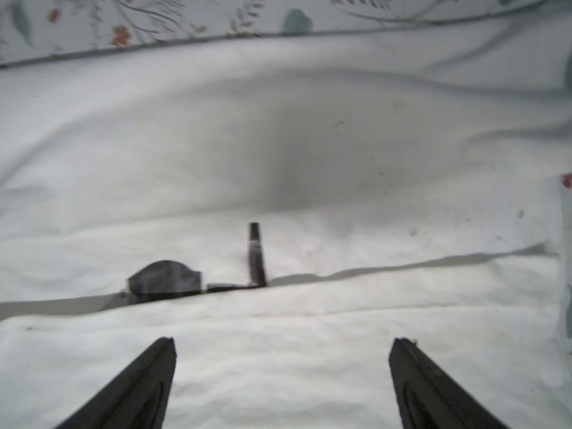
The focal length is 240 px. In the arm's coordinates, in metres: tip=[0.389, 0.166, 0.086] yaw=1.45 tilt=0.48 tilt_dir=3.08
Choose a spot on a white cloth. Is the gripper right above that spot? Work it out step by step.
White cloth: at (387, 144)
Spot straight below the gripper: (284, 291)
Gap right in the image: about 0.070 m
Gap up in the image: about 0.094 m
Image right, in the arm's axes = (cos(yaw), sin(yaw)) = (cos(1.45), sin(1.45)) = (0.121, 0.993)
Image up, in the arm's axes = (-sin(yaw), cos(yaw)) = (-0.993, 0.121)
Move = gap right * image right + gap up * image up = 0.070 * (0.121, 0.993) + 0.094 * (-0.993, 0.121) = (-0.085, 0.081) m
Target = tip + move = (0.389, 0.166) + (-0.085, 0.081) = (0.304, 0.247) m
Length of the move = sqrt((-0.085)^2 + 0.081^2) = 0.117 m
Lined up (within 0.02 m)? 0.117 >= 0.02, so no
